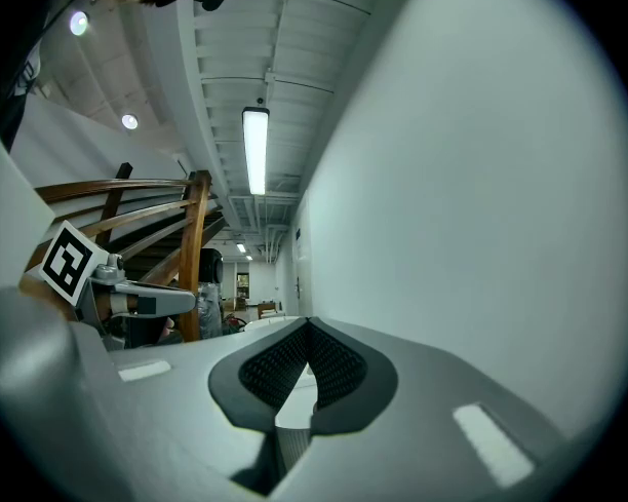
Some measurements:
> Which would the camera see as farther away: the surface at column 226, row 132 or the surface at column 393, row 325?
the surface at column 226, row 132
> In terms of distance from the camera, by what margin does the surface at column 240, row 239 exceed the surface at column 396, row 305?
about 300 centimetres
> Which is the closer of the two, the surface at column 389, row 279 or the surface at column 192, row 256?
the surface at column 389, row 279
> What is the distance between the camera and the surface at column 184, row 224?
about 114 centimetres
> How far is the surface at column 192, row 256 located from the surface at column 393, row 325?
about 162 centimetres
